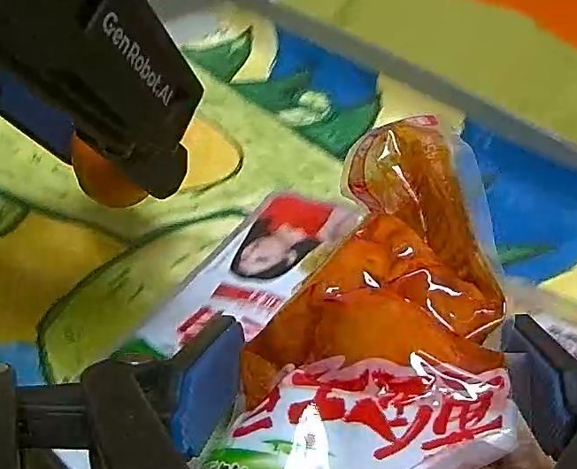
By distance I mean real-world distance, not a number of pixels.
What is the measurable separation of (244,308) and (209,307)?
0.039 feet

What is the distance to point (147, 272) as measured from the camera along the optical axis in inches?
9.16

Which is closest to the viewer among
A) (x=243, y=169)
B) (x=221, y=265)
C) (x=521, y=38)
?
(x=221, y=265)

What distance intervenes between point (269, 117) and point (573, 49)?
19.7cm

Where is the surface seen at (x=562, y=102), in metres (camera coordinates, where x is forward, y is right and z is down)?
(0.355, 0.158, -0.076)

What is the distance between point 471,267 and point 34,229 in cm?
17.2

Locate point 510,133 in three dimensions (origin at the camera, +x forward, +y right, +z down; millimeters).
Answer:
(305, 107, -48)

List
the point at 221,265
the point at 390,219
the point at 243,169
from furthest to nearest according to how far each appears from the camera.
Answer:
the point at 243,169, the point at 221,265, the point at 390,219

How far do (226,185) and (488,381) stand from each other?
182 millimetres

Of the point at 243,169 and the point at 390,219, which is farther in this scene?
the point at 243,169

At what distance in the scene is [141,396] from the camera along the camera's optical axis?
0.087 m

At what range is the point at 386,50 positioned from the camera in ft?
1.103

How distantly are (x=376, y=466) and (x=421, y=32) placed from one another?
31.4cm

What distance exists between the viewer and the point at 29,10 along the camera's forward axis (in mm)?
90

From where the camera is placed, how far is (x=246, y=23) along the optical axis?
38.5cm

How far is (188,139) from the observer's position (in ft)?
1.006

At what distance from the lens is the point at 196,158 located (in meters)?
0.296

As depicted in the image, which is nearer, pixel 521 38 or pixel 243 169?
pixel 243 169

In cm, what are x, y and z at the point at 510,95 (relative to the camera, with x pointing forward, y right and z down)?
(35.5, 12.5, -7.9)

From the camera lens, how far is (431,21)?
377 millimetres

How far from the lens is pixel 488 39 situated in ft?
1.211

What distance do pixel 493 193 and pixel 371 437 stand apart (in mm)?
206
